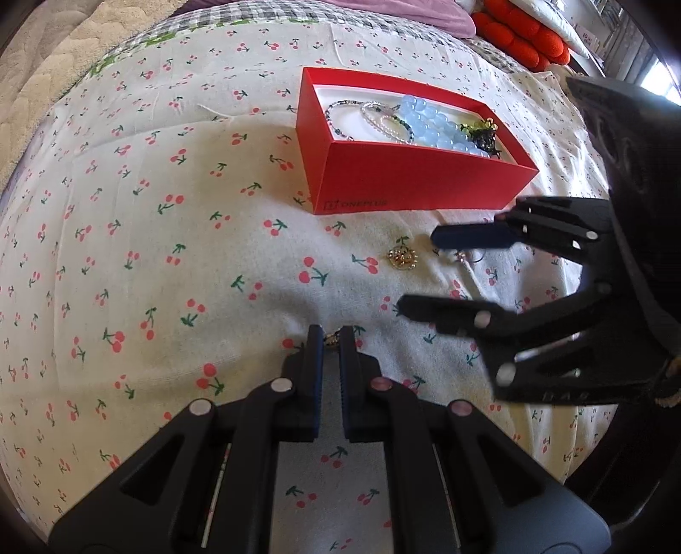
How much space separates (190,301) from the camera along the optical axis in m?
0.118

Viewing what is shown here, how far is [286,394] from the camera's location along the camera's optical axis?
0.074 m

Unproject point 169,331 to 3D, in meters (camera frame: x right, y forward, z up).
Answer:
(-0.080, 0.111, -0.032)

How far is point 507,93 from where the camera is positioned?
33.8 centimetres

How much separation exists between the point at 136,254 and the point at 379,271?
14.5 centimetres

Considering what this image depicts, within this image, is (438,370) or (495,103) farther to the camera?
(495,103)

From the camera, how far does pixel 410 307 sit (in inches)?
5.22

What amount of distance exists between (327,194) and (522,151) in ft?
0.574

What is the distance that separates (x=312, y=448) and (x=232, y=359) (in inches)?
2.24

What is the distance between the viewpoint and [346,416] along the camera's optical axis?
2.78 inches

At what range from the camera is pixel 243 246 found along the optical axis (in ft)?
0.433

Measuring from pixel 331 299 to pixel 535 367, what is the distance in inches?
3.98

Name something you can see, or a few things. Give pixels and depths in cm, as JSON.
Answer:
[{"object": "cherry-print bedsheet", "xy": [178, 238], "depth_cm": 13.0}]

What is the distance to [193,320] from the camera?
11.5cm

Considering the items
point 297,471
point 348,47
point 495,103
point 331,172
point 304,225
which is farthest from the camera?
point 495,103

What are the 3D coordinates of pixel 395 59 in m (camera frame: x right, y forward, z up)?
(0.095, 0.277, 0.299)

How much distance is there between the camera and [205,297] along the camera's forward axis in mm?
120

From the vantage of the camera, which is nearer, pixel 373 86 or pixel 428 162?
pixel 428 162
